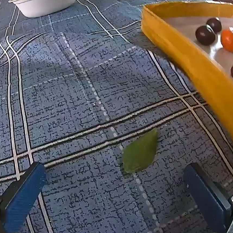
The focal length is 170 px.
<question>Estimate the loose green leaf seen at 140,152's real width, not how big it looks in the image.</question>
<answer>2.2 centimeters</answer>
<question>Work out how far the loose green leaf seen at 140,152 is from the camera's viewpoint.
A) 7.3 centimeters
B) 11.9 centimeters
C) 2.7 centimeters
D) 4.5 centimeters</question>
<answer>B)</answer>
